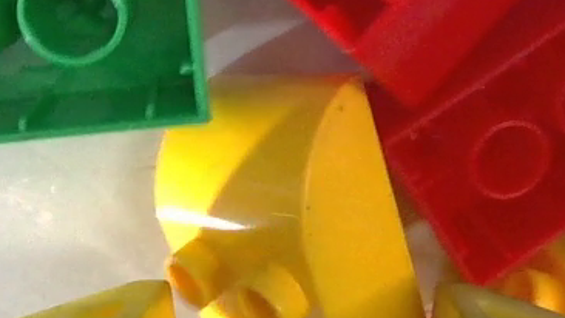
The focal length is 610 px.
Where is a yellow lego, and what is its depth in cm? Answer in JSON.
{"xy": [277, 202], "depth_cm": 7.8}
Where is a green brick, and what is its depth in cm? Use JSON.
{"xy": [2, 13], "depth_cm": 7.5}
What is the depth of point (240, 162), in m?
0.08
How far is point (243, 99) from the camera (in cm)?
8.7
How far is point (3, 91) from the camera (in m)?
0.09
